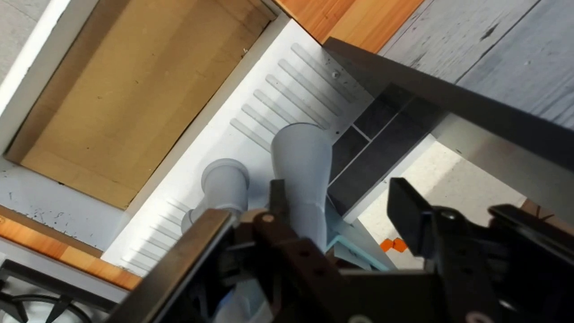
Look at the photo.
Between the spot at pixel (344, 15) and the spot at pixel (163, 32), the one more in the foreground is the spot at pixel (344, 15).
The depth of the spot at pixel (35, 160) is 39.3 centimetres.
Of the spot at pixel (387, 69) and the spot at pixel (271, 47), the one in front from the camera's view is the spot at pixel (387, 69).
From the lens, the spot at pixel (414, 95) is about 16.8 centimetres away.
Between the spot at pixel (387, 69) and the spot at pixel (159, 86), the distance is 28.2 centimetres.
